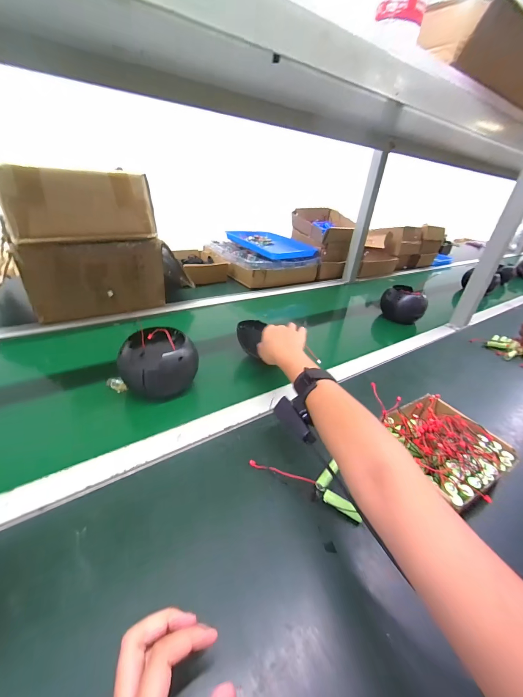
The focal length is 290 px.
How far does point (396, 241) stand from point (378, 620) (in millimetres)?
1417

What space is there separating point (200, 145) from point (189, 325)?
1.17 m

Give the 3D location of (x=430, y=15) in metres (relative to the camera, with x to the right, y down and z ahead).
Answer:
(0.246, -0.484, 0.415)

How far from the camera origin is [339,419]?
32.0 centimetres

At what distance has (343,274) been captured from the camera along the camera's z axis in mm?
1184

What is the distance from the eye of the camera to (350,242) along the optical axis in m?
1.11

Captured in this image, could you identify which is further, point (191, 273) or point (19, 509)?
point (191, 273)

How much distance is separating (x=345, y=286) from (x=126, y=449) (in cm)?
105.5

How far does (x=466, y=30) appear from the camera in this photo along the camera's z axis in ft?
1.28

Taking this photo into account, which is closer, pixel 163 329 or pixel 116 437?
pixel 163 329

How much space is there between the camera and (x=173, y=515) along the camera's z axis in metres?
0.34

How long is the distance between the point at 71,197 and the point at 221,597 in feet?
2.39

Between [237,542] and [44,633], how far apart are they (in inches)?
6.92

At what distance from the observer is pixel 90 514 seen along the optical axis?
1.061 feet

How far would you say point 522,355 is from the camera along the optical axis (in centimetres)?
75.2

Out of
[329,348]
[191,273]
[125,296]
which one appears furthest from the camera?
[329,348]

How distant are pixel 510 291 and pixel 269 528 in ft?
6.83

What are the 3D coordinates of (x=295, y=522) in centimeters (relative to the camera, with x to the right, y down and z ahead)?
(4.1, 20.5, 33.6)

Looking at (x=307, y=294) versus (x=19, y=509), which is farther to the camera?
(x=307, y=294)

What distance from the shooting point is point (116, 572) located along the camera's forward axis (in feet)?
0.93

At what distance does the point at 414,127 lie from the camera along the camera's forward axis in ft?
2.79

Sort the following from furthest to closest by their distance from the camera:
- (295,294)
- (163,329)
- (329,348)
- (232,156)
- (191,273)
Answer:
(232,156)
(329,348)
(295,294)
(191,273)
(163,329)

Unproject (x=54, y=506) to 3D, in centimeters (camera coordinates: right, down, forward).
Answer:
(-23.6, 18.0, 32.4)
